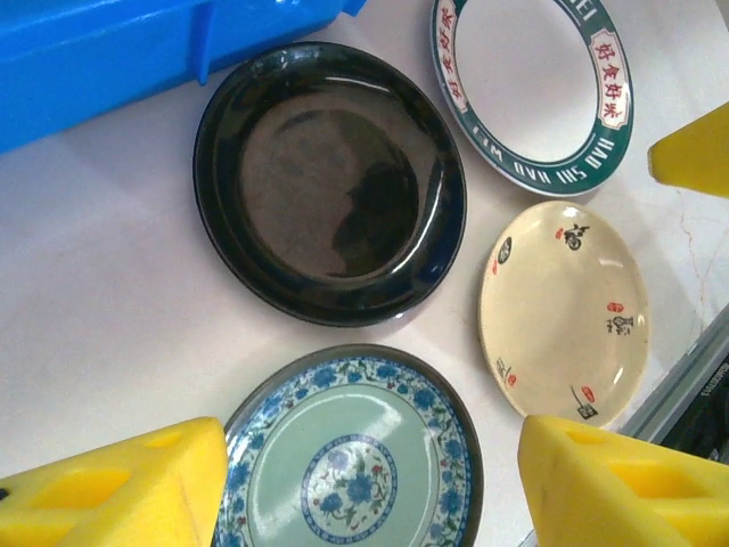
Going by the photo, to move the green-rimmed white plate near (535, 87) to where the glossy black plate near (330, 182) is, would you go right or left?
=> left
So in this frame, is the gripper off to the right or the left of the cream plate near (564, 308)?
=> left
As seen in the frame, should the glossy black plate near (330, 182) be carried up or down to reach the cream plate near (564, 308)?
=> down
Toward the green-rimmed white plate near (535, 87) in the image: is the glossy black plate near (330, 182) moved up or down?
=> up
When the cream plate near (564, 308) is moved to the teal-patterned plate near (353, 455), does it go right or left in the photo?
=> left
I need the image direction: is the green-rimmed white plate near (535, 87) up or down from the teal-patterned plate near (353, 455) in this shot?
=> up
